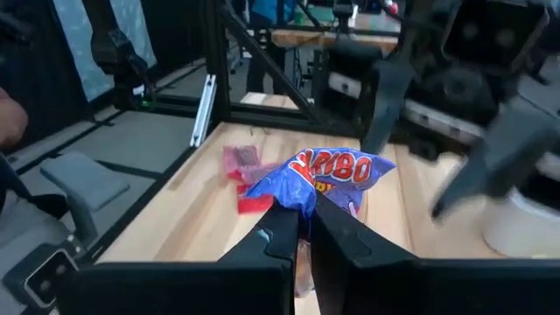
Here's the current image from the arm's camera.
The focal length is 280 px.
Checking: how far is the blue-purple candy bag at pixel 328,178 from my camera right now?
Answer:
11.6 cm
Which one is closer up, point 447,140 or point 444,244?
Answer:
Point 447,140
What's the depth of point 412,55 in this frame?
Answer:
18.6 cm
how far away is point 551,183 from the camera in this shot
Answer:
16.9 cm
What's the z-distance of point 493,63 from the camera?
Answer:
16.6 cm
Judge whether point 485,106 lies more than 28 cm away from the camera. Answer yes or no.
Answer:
No
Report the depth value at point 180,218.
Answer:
39.8 cm
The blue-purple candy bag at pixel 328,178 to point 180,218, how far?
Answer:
33.1 cm
